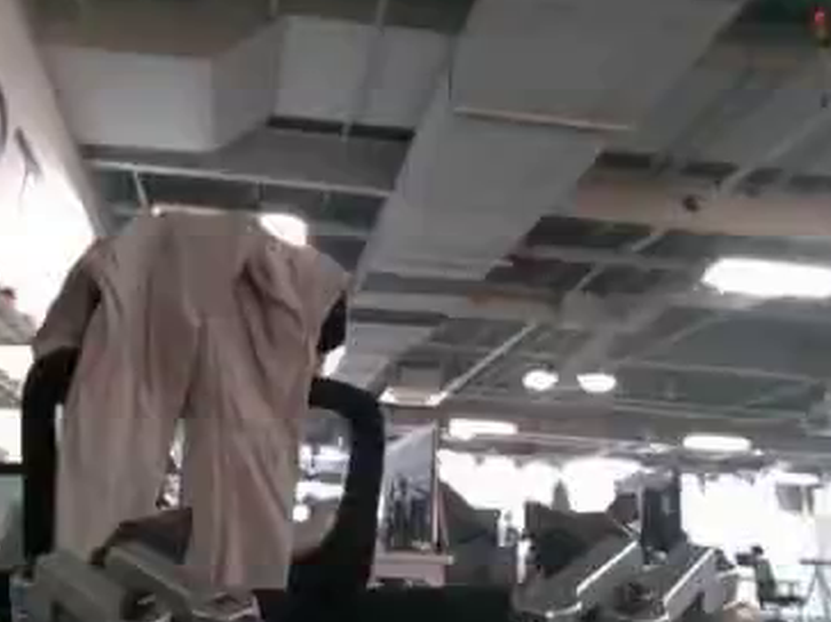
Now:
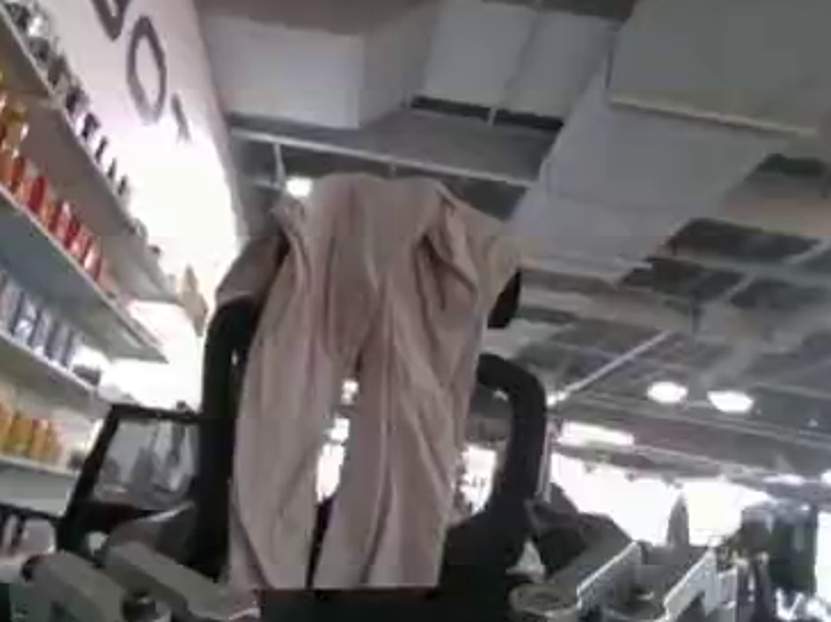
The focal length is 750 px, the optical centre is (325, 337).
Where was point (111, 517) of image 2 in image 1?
out of view
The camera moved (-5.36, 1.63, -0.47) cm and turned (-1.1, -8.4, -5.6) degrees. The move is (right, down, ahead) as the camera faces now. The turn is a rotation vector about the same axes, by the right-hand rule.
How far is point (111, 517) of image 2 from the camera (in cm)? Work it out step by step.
In image 1: out of view, so can't triangulate
Depth by eye ~ 109.4 cm
